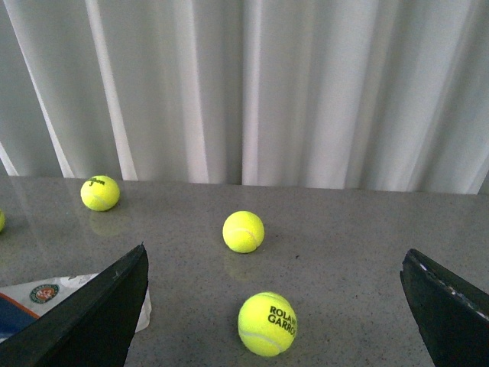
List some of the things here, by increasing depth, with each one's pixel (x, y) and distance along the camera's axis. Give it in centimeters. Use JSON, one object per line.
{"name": "yellow tennis ball", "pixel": [268, 324], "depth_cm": 32.0}
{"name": "yellow tennis ball", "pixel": [243, 232], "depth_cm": 46.8}
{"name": "yellow tennis ball", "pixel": [98, 193], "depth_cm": 56.4}
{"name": "gray curtain", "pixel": [383, 95], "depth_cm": 62.2}

